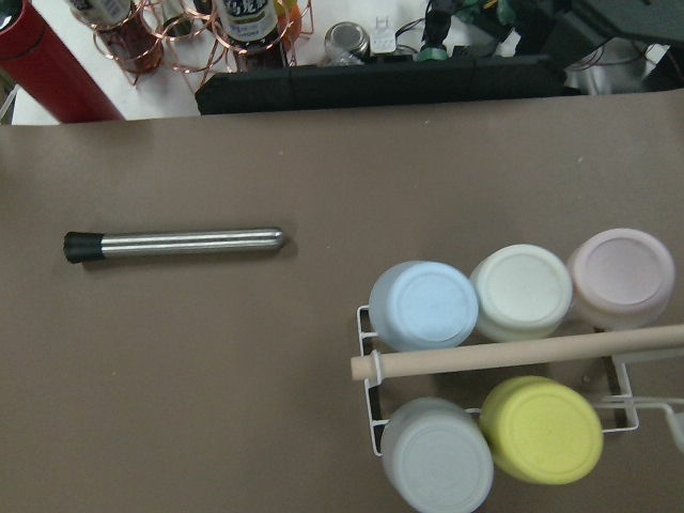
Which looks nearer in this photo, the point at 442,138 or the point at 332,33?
the point at 442,138

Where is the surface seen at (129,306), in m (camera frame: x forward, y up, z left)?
(0.497, -0.047, 0.213)

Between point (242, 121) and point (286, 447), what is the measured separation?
36.3cm

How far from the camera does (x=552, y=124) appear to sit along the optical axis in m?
0.581

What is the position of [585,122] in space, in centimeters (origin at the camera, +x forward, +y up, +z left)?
(58.3, 16.1, -28.5)

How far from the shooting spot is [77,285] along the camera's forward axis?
1.659 feet

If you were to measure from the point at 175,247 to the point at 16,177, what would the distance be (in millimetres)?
211

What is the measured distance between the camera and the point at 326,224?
526 millimetres

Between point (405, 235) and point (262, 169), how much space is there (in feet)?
0.571

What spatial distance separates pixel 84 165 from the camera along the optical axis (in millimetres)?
562

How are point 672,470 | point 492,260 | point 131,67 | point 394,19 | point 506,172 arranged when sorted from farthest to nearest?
point 394,19 → point 131,67 → point 506,172 → point 672,470 → point 492,260

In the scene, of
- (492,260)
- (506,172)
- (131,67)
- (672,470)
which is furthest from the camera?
(131,67)

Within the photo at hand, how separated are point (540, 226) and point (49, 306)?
51.4 cm

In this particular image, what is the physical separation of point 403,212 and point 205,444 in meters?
0.300

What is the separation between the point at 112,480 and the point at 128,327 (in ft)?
0.456

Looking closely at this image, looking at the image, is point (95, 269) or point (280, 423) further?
point (95, 269)

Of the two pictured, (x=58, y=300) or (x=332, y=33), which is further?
(x=332, y=33)

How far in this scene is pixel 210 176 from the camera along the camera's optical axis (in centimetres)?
54.9

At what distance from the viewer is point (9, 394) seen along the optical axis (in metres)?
0.471

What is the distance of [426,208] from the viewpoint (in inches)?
20.98

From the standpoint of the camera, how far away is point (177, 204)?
0.537 metres

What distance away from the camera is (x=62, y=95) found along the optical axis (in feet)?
1.782

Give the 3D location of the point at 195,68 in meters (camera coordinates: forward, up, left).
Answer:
(0.662, 0.254, 0.197)
